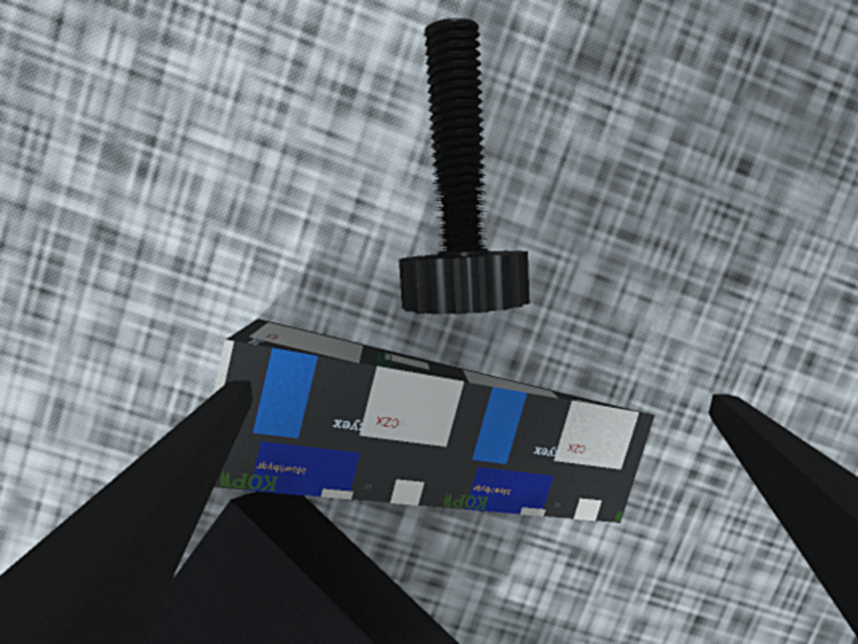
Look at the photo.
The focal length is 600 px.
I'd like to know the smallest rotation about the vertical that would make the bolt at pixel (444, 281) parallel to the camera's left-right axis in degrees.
87 deg
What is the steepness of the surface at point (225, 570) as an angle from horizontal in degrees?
24 deg
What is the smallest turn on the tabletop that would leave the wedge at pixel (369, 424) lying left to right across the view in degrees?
15 deg
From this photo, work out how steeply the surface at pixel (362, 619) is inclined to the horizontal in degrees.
90 deg
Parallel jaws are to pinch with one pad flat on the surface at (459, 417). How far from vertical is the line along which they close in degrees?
16 deg
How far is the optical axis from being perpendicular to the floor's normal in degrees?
81 deg
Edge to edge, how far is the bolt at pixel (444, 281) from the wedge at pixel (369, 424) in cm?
1.7 centimeters
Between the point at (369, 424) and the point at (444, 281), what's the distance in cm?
4.8 centimeters
